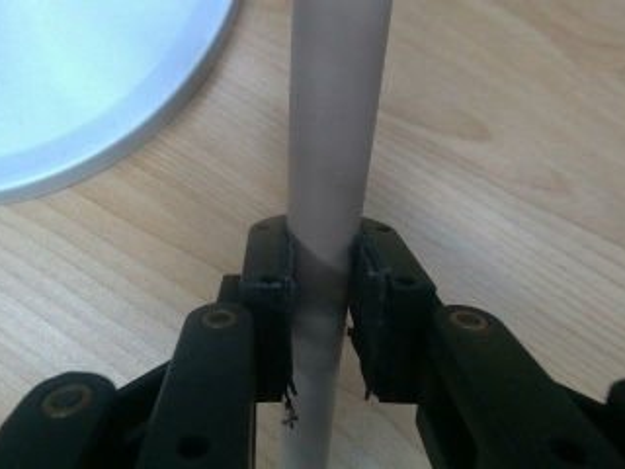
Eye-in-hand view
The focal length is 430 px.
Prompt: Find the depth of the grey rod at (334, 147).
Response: 7.6 cm

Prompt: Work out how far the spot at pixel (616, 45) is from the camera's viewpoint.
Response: 18.5 cm

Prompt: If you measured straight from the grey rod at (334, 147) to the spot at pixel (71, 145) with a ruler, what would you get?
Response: 10.7 cm

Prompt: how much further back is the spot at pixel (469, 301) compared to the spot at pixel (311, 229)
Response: 7.5 cm

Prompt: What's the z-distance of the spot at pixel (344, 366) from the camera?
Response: 15.1 cm

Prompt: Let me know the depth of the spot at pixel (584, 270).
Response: 17.0 cm

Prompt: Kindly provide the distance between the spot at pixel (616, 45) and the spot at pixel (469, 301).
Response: 12.4 cm

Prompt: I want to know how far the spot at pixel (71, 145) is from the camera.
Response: 13.8 cm

